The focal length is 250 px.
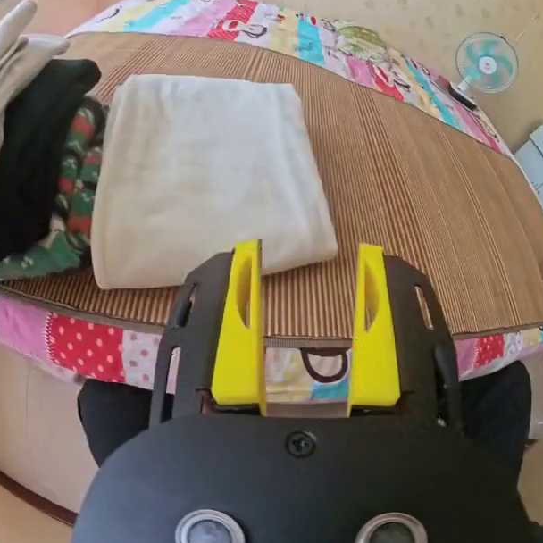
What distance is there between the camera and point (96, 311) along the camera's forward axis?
0.239 meters

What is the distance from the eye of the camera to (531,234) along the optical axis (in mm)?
513

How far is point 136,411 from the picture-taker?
9.37 inches

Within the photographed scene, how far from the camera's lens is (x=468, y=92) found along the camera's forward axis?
0.863 metres

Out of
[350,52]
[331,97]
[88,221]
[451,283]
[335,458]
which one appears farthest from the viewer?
[350,52]

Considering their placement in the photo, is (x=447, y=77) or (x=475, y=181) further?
(x=447, y=77)

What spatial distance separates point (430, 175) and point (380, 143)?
142 millimetres

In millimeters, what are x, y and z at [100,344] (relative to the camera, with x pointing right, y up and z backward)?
(-184, -79, -232)

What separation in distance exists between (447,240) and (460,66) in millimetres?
1173

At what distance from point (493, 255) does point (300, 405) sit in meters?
0.527

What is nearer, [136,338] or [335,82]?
[136,338]

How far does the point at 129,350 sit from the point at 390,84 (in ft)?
3.407

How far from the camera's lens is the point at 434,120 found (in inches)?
24.99

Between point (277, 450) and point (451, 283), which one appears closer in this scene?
point (277, 450)

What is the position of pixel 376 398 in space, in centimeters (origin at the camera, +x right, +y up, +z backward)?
(2.8, -3.6, -6.1)

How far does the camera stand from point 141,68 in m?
0.424

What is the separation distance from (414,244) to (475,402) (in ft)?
1.090

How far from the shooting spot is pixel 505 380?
341mm

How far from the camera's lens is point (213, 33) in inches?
21.54

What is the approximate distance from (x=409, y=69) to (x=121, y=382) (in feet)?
4.824

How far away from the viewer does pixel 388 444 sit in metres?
0.045

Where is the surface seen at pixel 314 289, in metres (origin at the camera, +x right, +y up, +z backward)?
(0.053, -0.023, -0.305)

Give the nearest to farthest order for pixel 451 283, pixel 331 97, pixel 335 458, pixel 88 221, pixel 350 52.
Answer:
pixel 335 458 < pixel 88 221 < pixel 451 283 < pixel 331 97 < pixel 350 52
